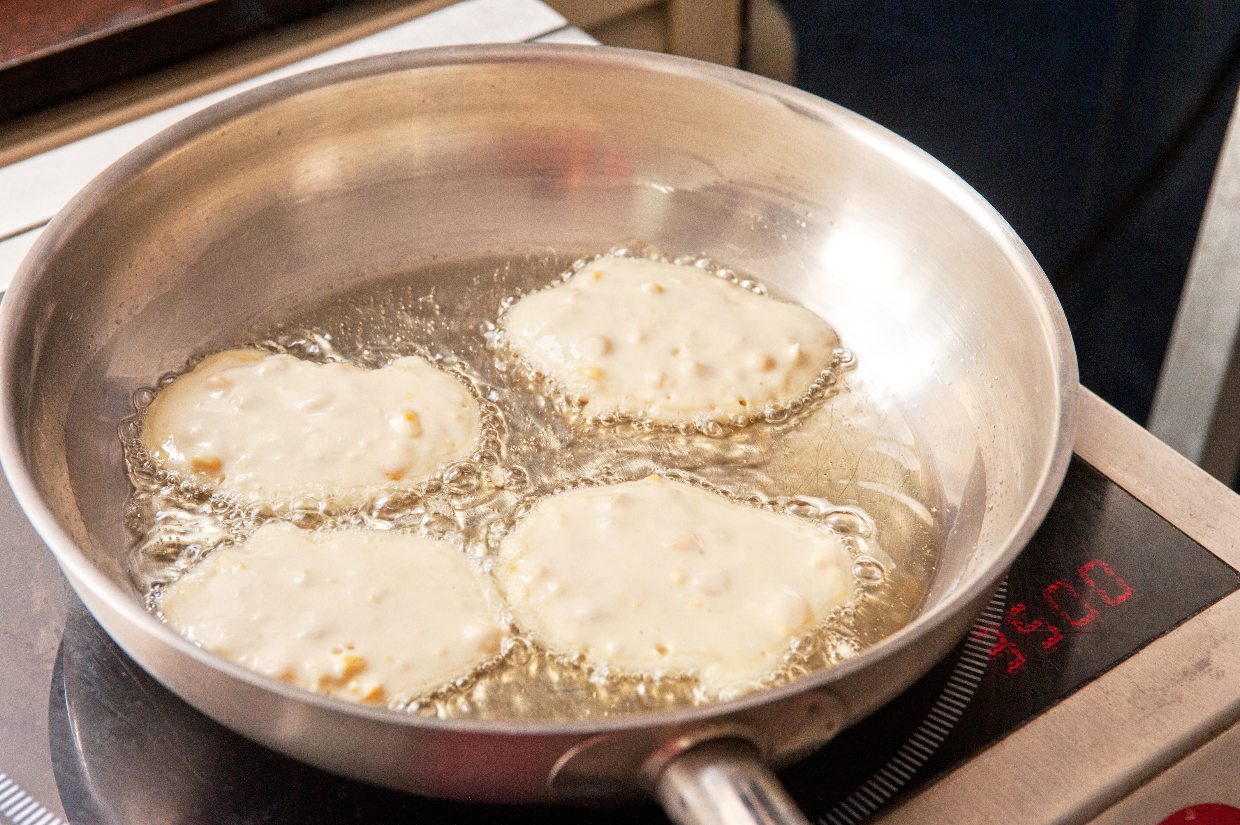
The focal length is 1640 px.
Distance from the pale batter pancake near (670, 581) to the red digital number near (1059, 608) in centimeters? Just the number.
11.1
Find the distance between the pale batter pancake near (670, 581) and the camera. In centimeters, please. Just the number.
47.0
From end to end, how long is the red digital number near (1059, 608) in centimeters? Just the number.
4.2
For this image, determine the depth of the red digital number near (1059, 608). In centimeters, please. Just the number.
46.6
